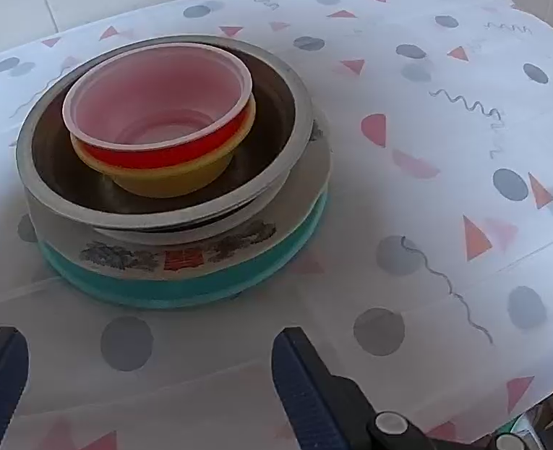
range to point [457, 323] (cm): 22.9
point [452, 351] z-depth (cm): 21.9
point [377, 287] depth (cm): 24.3
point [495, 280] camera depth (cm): 24.4
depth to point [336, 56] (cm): 38.0
